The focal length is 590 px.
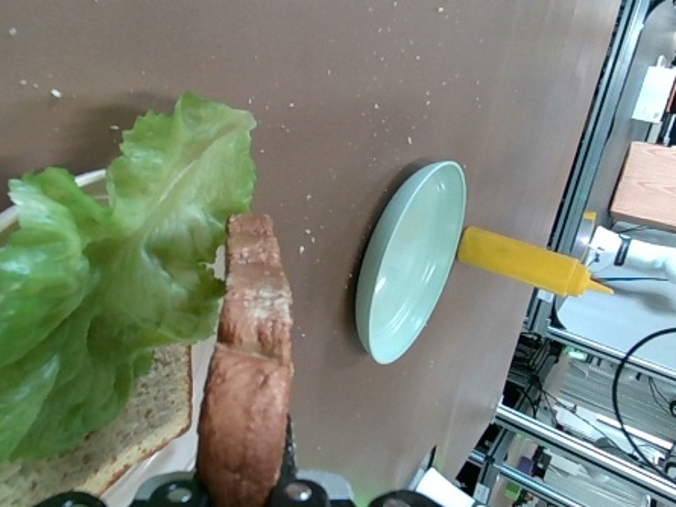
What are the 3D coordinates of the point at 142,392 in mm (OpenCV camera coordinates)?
(-94, 67, 279)

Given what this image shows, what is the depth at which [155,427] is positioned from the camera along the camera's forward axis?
0.299m

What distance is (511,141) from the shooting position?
0.822 meters

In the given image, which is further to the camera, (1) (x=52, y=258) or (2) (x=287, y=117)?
(2) (x=287, y=117)

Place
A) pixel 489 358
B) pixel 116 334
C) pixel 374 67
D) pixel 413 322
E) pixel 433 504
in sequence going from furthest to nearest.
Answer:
pixel 489 358 > pixel 413 322 > pixel 374 67 > pixel 116 334 > pixel 433 504

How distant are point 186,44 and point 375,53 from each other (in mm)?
186

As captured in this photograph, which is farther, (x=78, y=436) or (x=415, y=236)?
(x=415, y=236)

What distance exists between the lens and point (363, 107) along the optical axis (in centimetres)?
41.9

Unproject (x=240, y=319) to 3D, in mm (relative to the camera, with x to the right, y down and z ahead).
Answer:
(-22, 15, 131)

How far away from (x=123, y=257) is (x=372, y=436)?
570 millimetres

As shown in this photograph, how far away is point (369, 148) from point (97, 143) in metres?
0.252

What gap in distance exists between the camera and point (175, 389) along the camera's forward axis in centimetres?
30.4

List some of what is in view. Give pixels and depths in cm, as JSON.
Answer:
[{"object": "lettuce", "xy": [88, 295], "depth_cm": 19.6}, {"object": "bottom slice", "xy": [31, 488], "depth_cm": 23.4}]

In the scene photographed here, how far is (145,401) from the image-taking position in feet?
0.932

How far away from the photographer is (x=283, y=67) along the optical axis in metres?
0.321

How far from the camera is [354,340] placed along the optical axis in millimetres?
556

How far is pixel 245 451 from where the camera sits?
116 mm

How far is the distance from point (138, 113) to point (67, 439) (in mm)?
136
